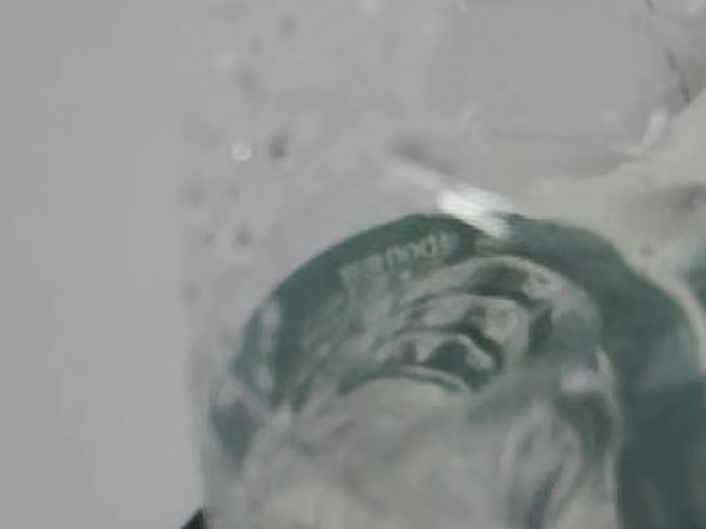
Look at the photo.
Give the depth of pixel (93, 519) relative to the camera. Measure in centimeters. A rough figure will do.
39 centimeters
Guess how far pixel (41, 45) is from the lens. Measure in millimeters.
354 millimeters
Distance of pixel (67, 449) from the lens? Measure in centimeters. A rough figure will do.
38 centimeters
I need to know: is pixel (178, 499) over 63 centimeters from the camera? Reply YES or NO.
NO
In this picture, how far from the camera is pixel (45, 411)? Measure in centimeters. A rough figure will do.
37 centimeters
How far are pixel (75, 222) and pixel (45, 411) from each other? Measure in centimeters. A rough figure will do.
7 centimeters
